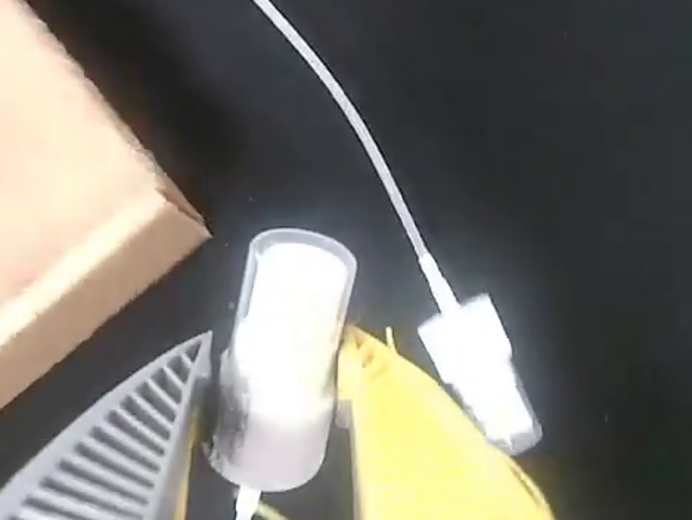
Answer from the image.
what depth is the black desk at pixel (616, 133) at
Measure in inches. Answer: 8.4in.
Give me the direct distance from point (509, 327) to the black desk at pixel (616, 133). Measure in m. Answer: 0.069m.
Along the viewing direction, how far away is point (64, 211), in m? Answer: 0.220m.
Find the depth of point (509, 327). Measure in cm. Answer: 20.8cm.
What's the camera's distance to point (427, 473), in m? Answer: 0.096m.
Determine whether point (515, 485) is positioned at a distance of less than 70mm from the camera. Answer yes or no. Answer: No.
